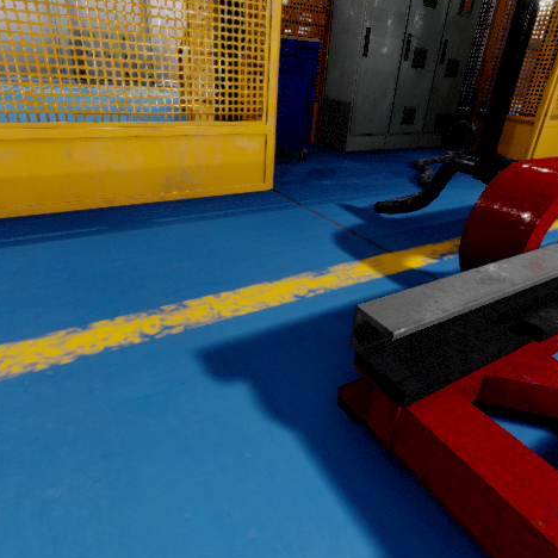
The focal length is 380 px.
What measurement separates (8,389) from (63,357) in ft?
0.57

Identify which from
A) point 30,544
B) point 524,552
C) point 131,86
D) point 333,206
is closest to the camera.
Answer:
point 524,552

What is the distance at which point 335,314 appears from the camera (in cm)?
161

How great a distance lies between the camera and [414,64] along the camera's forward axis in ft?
16.0

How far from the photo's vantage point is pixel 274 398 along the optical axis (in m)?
1.18

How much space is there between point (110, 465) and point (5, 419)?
14.0 inches

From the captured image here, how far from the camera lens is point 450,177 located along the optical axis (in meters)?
2.19

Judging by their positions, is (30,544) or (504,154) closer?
(30,544)

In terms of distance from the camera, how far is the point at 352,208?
288 centimetres

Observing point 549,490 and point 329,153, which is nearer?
point 549,490

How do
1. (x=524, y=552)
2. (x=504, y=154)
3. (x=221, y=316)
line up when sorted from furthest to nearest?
(x=504, y=154) → (x=221, y=316) → (x=524, y=552)

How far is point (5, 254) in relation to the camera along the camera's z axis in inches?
75.2

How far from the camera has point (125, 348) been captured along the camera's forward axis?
53.0 inches

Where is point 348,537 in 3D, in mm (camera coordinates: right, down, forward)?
(151, 555, 856)

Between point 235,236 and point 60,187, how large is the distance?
1.20m

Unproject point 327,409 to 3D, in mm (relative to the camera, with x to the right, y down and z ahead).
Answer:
(144, 385, 1160)

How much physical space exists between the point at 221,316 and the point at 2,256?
121 cm

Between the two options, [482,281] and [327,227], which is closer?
[482,281]

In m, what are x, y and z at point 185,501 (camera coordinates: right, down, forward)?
(-0.21, 0.51, 0.90)

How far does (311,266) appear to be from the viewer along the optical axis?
1980mm

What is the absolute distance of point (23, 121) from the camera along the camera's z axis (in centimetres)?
584

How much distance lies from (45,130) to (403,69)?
442 cm

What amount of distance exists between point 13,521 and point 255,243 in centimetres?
159
